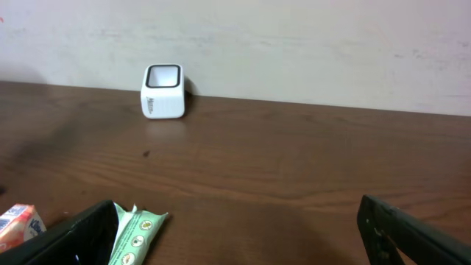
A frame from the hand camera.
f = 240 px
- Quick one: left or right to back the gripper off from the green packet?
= right
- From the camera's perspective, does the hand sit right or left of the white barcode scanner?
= right
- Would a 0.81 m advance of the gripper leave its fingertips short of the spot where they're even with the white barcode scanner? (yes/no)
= No
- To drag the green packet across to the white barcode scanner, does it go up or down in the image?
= up
